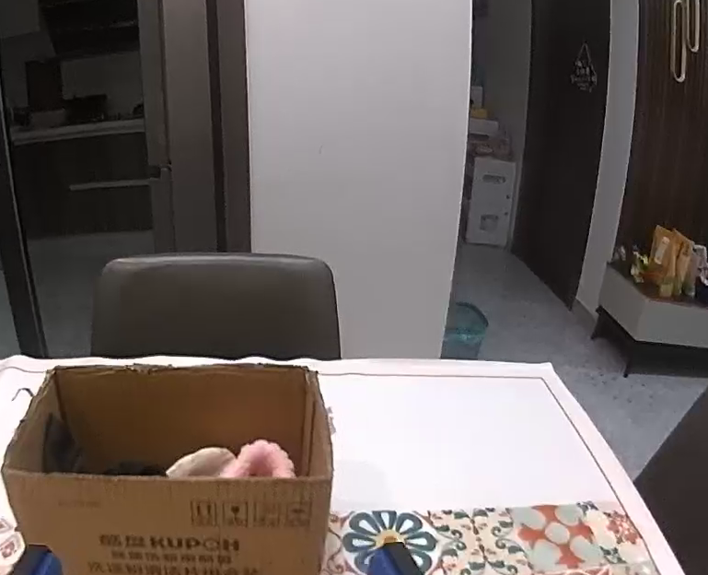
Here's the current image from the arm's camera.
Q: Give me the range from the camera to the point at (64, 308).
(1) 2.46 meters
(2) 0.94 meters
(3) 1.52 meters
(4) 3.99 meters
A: (1) 2.46 meters
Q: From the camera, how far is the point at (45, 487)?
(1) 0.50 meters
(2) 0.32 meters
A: (2) 0.32 meters
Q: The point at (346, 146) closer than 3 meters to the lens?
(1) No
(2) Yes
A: (2) Yes
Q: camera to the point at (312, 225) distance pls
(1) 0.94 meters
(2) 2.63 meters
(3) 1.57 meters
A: (3) 1.57 meters
